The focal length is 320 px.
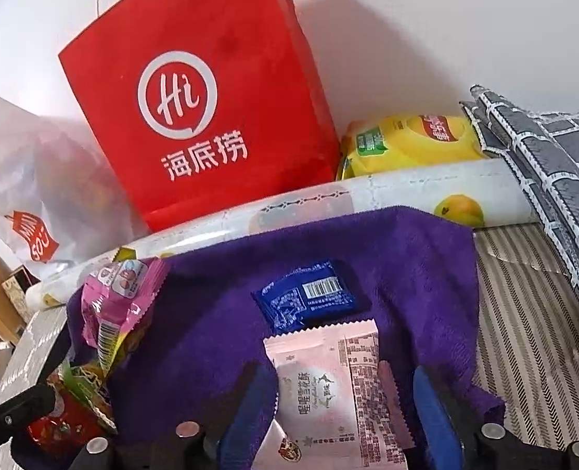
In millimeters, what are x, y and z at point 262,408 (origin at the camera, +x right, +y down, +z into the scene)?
(-11, 56, 94)

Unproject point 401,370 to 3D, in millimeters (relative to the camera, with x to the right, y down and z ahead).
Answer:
(56, 67, 143)

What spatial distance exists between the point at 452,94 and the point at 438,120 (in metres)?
0.067

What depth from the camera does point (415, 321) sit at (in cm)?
15.4

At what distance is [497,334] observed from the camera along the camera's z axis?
151mm

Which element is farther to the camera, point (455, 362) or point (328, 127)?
point (328, 127)

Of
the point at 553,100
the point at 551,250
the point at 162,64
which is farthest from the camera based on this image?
the point at 553,100

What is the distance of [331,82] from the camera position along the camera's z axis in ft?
1.135

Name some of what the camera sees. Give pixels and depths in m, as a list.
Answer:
- pink wafer packet (334, 406): 0.104 m

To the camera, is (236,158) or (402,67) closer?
(236,158)

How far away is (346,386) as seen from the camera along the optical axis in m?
0.110

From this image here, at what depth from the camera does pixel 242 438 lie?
7.6cm

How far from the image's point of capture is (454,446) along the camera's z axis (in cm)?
5.9

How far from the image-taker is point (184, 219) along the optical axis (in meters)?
0.337

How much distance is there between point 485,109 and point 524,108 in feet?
0.595

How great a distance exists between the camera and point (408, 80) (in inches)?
12.89

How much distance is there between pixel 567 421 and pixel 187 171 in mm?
352

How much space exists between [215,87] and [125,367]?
23.9cm
